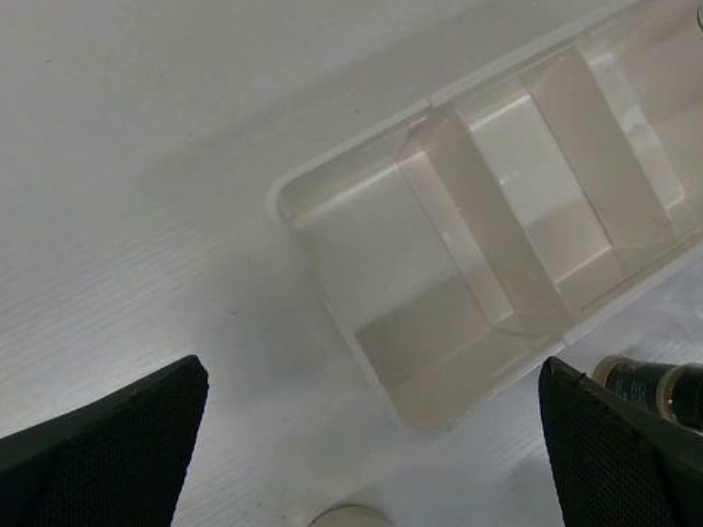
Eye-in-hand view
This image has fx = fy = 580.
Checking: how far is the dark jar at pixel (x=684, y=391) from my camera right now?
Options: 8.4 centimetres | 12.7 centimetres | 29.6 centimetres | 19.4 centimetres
29.6 centimetres
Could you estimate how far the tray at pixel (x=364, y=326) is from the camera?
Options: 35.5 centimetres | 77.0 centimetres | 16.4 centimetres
35.5 centimetres
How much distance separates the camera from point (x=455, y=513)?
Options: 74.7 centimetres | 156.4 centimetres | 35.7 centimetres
35.7 centimetres
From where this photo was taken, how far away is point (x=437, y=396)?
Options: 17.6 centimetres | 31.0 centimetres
31.0 centimetres
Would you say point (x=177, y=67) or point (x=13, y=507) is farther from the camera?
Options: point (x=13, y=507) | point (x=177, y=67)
point (x=177, y=67)
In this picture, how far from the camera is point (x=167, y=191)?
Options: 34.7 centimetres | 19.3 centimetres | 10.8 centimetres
34.7 centimetres
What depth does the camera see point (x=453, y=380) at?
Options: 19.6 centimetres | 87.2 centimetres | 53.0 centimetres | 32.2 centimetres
32.2 centimetres
